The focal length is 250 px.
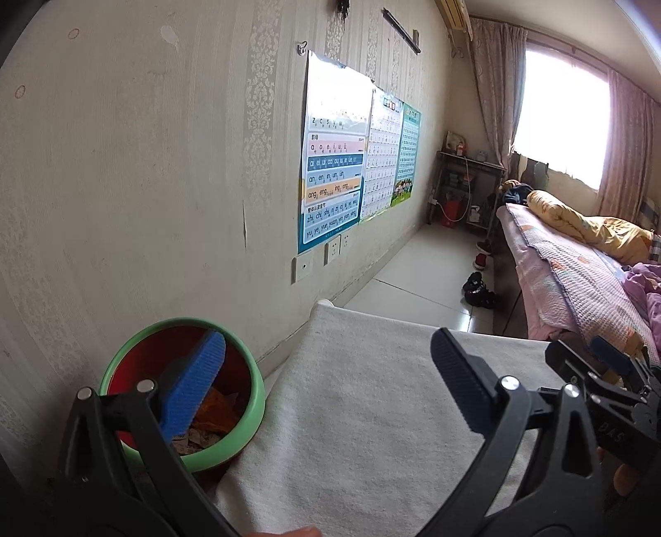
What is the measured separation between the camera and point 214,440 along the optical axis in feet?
0.971

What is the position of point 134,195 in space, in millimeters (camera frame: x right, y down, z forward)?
(-308, -104, 305)

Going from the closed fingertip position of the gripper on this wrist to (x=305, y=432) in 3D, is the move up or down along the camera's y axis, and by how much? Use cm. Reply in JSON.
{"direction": "down", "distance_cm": 16.7}

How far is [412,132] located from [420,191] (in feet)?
2.019

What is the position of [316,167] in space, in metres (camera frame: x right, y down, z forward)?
(-0.036, -0.265, 0.689)

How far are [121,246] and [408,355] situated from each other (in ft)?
1.633

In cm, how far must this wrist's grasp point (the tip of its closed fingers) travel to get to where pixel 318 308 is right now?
33.4

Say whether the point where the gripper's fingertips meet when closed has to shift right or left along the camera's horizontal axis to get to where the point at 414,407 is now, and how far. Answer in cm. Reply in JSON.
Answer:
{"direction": "right", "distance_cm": 11.3}

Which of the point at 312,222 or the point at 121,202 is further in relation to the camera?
the point at 312,222

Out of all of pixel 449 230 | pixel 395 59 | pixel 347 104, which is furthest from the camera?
pixel 449 230

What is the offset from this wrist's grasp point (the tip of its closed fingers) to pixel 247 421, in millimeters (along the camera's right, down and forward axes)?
(-89, 140, 95)

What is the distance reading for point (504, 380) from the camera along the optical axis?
6.2 cm

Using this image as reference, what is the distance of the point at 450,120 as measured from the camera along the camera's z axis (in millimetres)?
2142

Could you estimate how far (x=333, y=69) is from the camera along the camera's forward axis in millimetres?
580

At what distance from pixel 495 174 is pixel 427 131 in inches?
42.01

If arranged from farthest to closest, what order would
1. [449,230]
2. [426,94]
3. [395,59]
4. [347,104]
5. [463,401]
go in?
[449,230], [426,94], [395,59], [347,104], [463,401]

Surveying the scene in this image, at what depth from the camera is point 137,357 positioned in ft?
0.963

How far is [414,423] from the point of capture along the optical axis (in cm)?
26.2

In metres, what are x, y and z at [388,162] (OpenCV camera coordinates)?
(0.281, -0.467, 1.126)

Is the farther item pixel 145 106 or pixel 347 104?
pixel 347 104

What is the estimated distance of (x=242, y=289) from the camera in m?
0.599

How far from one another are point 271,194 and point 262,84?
261 millimetres

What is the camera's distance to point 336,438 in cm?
24.3

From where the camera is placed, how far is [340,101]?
26.27 inches

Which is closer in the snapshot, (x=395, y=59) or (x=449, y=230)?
(x=395, y=59)

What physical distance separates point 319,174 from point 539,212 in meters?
1.543

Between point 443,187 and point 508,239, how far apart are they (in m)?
1.294
